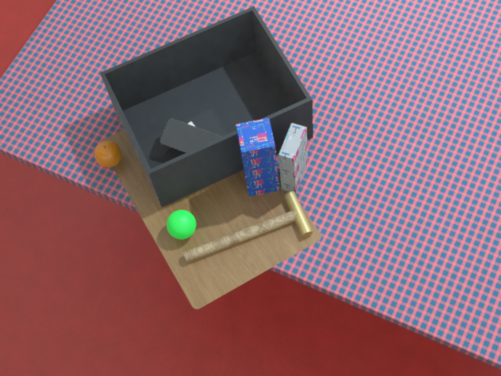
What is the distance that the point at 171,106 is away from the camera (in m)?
2.098

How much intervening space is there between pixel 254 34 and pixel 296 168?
0.409m

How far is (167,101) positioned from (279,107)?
0.281 metres

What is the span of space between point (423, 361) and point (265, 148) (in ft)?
3.604

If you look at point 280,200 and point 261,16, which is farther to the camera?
point 261,16

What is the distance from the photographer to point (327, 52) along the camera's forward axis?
2.140 metres

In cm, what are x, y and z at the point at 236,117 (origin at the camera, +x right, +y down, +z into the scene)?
(-3.6, -17.4, 207.0)

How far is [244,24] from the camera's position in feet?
6.684

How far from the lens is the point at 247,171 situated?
1.860m

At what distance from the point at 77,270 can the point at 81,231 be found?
0.141 metres

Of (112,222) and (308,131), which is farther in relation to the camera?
(112,222)

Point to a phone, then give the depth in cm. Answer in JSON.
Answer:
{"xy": [185, 136], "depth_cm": 199.3}

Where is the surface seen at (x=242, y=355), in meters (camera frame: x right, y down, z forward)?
(-0.025, 0.517, 2.604)

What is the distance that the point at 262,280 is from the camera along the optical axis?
2.710 meters

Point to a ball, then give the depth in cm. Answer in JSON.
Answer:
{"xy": [181, 224], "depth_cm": 188.3}

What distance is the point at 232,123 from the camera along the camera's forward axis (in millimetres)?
2062

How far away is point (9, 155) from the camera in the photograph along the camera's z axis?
2.093m

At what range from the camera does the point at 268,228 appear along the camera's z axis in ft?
6.267

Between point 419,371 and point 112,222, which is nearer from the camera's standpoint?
point 419,371
